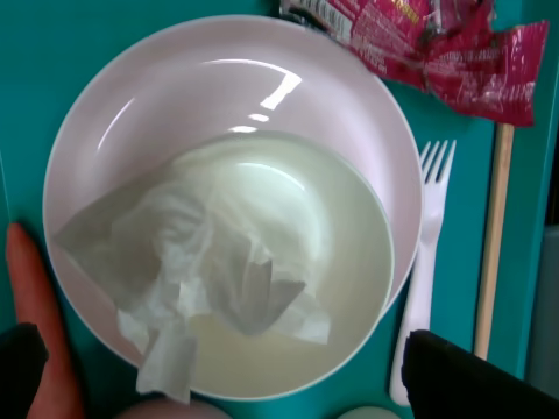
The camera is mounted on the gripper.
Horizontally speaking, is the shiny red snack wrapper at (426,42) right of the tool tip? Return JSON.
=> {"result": true}
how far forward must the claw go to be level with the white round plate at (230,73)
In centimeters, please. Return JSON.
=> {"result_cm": 12.1}
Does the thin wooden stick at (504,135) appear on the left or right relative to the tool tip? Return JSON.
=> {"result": "right"}
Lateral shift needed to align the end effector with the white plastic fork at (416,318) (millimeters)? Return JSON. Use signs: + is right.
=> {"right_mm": 110}
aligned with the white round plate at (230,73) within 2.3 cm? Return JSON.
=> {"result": false}
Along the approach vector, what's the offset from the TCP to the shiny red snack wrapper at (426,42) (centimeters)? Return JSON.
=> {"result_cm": 13.6}
